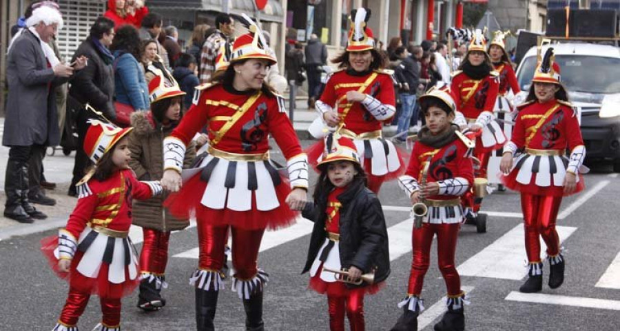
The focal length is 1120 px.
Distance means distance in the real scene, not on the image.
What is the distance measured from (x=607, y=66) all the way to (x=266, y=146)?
13.9 metres

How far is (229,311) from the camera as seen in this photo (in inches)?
307

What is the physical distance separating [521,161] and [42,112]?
4.93 metres

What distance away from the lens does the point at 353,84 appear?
30.5 ft

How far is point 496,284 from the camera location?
8.88 m

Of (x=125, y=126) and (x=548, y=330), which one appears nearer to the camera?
(x=548, y=330)

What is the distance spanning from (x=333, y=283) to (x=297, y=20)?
30.3 m

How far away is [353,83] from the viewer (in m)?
9.29

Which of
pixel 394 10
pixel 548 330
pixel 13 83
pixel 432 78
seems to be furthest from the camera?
pixel 394 10

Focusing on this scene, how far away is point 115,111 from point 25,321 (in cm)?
516

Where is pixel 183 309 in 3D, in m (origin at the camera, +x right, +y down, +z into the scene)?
(-0.89, 1.01, 7.83)

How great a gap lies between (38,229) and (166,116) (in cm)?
341

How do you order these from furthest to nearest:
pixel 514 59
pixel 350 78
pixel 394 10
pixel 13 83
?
pixel 394 10 > pixel 514 59 > pixel 13 83 > pixel 350 78

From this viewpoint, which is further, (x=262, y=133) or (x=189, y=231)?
(x=189, y=231)

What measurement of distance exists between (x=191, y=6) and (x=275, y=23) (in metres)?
7.96

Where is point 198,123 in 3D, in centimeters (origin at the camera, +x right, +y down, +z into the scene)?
(-68, -25, 676)

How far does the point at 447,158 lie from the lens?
7.27 metres

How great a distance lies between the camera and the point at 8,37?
22469 millimetres

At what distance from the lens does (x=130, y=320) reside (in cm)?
746

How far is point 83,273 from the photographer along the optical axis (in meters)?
6.09

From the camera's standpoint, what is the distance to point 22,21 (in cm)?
1251

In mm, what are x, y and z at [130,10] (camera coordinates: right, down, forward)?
(-2455, -2115, 15281)

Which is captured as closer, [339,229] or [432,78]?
[339,229]
